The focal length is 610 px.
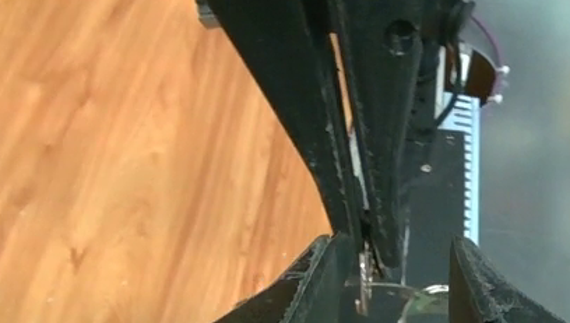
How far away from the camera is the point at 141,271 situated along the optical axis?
1.704ft

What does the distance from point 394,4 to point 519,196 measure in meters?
0.487

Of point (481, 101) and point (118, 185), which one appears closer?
point (118, 185)

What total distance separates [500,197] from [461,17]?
177 millimetres

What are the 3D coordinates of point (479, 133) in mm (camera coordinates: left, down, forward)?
(-202, -29, 602)

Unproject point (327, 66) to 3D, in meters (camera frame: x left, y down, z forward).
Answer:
(-0.011, -0.023, 0.146)

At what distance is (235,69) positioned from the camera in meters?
0.634

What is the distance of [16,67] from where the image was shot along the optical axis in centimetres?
62.3

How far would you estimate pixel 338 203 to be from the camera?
168mm

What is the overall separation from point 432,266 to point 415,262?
1.6cm

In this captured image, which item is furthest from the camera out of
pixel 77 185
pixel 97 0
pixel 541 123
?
pixel 97 0

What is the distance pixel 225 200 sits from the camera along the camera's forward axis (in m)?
0.556

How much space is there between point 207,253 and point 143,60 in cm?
21.9

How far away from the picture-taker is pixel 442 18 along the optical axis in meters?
0.523

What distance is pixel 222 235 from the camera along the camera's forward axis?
53.8 centimetres

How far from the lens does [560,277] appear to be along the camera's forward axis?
521 millimetres

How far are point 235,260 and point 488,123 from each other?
0.293m

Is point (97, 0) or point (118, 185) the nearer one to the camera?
point (118, 185)

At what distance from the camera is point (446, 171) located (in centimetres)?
57.5

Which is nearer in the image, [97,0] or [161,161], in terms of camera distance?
[161,161]

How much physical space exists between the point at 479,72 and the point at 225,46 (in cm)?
27.3

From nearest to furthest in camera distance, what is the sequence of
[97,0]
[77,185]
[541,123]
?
[77,185] → [541,123] → [97,0]

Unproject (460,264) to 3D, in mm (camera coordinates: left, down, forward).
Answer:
(-34, 20, 113)
